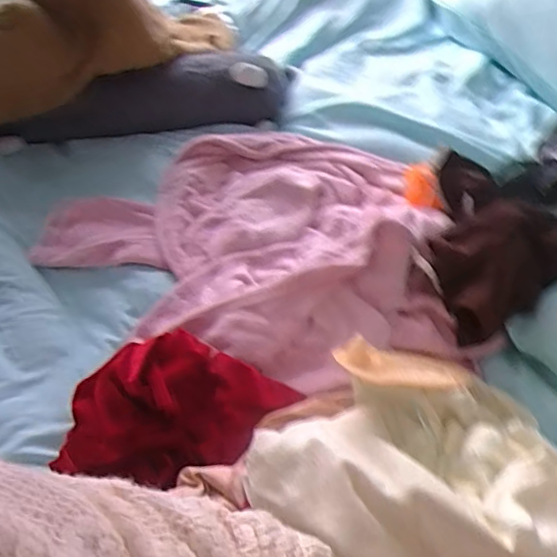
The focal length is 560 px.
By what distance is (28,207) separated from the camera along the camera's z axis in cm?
88.9

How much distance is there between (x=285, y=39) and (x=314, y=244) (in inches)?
29.46

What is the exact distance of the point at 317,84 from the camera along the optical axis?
44.47 inches

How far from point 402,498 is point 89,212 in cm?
64.3

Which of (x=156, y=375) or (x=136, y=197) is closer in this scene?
(x=156, y=375)

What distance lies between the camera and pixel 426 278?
2.360 feet

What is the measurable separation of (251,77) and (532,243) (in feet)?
1.939

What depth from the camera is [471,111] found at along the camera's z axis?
1.045 meters

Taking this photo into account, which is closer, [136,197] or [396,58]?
[136,197]

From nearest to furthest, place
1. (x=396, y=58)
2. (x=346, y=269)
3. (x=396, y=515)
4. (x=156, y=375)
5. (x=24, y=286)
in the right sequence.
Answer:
(x=396, y=515) → (x=156, y=375) → (x=346, y=269) → (x=24, y=286) → (x=396, y=58)

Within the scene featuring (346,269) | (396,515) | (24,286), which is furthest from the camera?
(24,286)

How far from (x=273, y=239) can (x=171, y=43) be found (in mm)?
522

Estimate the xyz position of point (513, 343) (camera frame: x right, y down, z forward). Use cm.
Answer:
(27.9, 7.8, 66.8)

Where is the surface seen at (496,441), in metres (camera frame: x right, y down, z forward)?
(0.219, 0.163, 0.564)

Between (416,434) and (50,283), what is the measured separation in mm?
552

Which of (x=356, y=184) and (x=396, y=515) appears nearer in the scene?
(x=396, y=515)

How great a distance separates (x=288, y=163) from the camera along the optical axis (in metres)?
0.949

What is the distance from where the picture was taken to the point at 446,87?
1.094m

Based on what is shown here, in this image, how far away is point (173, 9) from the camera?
58.50 inches

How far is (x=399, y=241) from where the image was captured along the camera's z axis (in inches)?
27.79

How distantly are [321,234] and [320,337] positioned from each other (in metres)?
0.178

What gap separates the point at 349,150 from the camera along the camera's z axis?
0.953 meters

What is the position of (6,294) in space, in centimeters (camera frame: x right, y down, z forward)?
(-37.6, 2.3, 77.9)
